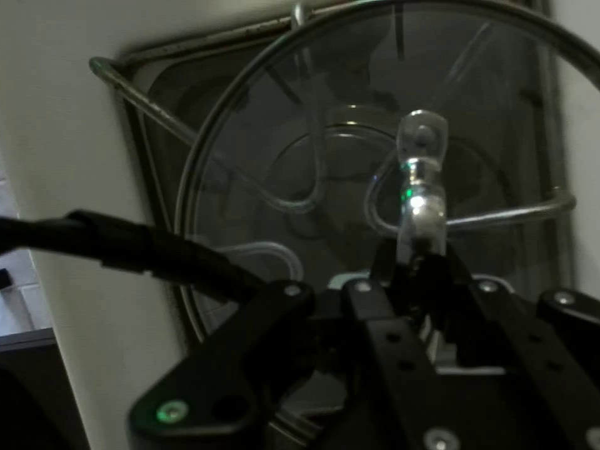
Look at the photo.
(1) How far is point (456, 430) from me, looking through this camera? A rough figure will do. Reply in plain English.
Solution: Somewhere near 69 millimeters.
(2) How far is point (419, 375) from me, looking through this camera? A rough figure will do. Reply in plain English.
Solution: Somewhere near 84 millimeters.
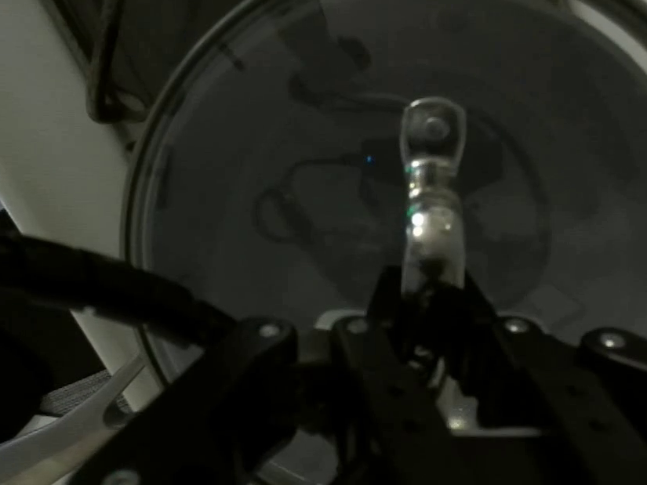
(3) How far is the pan handle @ (7, 465) from me, looking through this camera? A rough figure will do. Reply in plain English.
Solution: Somewhere near 208 millimeters.
(4) How far is point (31, 169) from me, looking through this camera? A rough figure will do. Reply in plain English.
Solution: Somewhere near 295 millimeters.
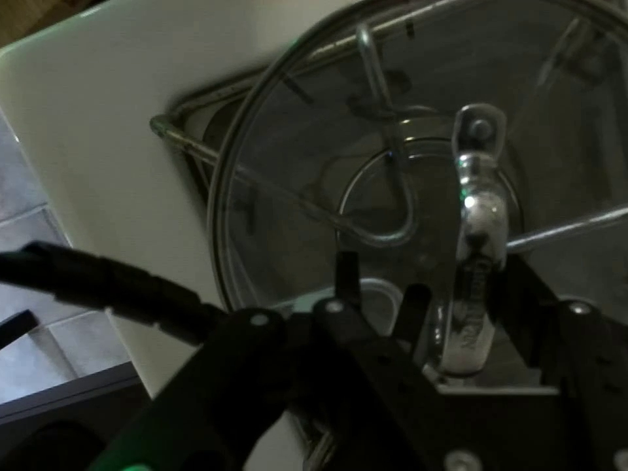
(5) How far is the handle @ (482, 209) from me, looking through this camera? A rough figure will do. Reply in plain English.
Solution: Somewhere near 149 millimeters.
(6) How far is point (160, 146) from me, looking through this camera? A rough figure will do. Reply in plain English.
Solution: Somewhere near 247 millimeters.
